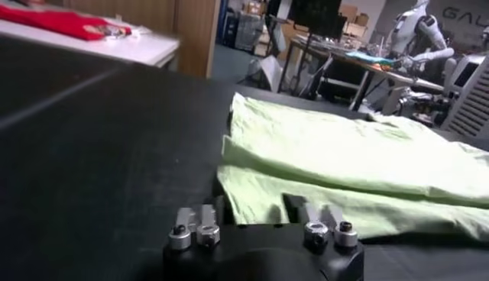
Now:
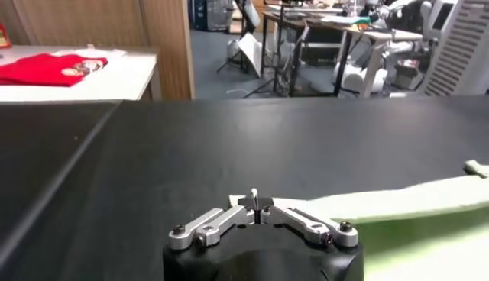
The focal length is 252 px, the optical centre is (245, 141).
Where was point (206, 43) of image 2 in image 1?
[230, 59]
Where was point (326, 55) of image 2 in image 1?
[343, 94]
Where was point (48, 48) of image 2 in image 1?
[77, 11]
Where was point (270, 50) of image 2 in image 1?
[289, 76]
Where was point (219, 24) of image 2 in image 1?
[246, 44]
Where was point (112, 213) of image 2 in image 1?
[89, 144]
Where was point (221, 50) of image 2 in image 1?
[242, 67]
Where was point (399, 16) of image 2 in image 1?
[421, 70]
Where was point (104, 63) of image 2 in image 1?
[127, 33]
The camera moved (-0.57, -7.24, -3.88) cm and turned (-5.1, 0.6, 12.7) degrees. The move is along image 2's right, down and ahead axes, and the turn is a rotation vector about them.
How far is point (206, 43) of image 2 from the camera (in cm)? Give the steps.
Same point in image 1: (230, 59)
Lens distortion: small
Without the rotation = (230, 59) rotated by (5.1, -0.6, -12.7) degrees = (206, 39)
Disparity in y = 39 - 43 = -4 px, too small to triangulate
Depth by eye ≈ 472.1 cm
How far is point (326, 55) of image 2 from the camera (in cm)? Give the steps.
Same point in image 1: (343, 94)
Lens distortion: small
Without the rotation = (343, 94) rotated by (5.1, -0.6, -12.7) degrees = (327, 50)
Disparity in y = 50 - 55 = -5 px, too small to triangulate
Depth by eye ≈ 384.1 cm
